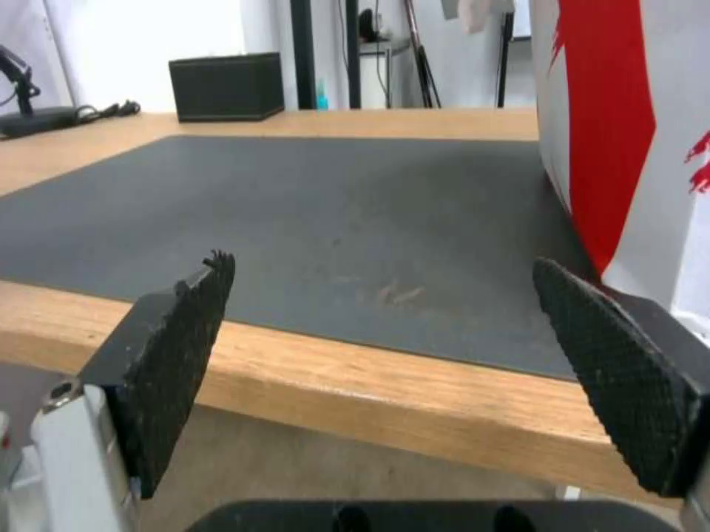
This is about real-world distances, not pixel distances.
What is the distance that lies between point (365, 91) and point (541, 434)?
1798mm

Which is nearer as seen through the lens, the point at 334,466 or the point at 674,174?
the point at 674,174

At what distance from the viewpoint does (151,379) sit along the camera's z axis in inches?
3.02

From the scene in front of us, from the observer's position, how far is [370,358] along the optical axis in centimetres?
20.2

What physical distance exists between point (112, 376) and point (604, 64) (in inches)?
8.88

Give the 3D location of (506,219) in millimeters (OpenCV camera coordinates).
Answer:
(131, -29, 313)

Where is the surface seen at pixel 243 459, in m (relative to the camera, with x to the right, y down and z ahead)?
(-0.367, 0.483, 1.172)

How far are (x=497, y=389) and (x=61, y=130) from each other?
0.97m

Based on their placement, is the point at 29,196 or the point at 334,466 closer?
the point at 29,196

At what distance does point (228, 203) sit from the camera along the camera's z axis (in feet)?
1.25

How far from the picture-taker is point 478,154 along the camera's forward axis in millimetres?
462

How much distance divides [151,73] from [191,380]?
99.5cm

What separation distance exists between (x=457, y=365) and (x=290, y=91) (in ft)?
3.18

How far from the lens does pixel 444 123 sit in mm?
634

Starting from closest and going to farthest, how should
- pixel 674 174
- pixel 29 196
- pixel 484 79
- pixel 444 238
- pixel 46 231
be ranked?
1. pixel 674 174
2. pixel 444 238
3. pixel 46 231
4. pixel 29 196
5. pixel 484 79

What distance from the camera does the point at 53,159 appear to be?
584 millimetres

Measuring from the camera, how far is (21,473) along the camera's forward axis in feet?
0.22

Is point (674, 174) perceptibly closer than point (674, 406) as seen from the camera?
No

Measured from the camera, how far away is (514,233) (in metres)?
0.29

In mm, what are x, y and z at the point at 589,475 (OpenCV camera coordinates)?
(110, 76, 168)

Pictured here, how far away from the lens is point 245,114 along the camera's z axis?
28.90 inches

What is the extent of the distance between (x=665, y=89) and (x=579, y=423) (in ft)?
0.38

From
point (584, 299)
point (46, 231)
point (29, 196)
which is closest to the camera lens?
point (584, 299)
